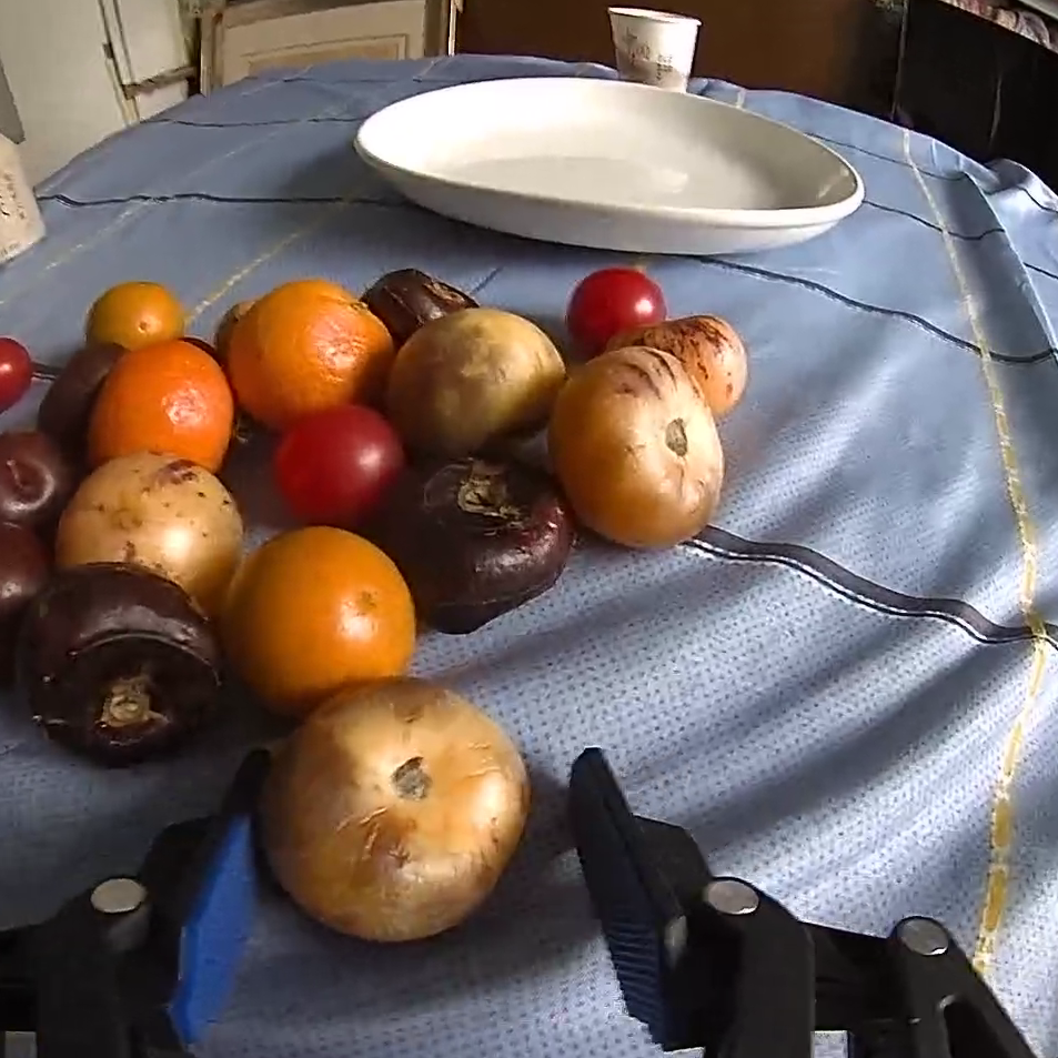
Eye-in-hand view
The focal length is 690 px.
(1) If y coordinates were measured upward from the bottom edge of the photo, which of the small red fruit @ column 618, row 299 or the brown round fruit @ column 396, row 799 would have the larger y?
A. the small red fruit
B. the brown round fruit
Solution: A. the small red fruit
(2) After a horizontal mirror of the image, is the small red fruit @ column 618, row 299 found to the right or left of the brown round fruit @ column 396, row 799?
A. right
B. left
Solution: B. left
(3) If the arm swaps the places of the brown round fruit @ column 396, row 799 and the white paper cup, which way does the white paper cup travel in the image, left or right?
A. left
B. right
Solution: A. left
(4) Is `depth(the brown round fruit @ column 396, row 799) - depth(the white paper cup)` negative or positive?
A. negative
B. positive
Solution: A. negative
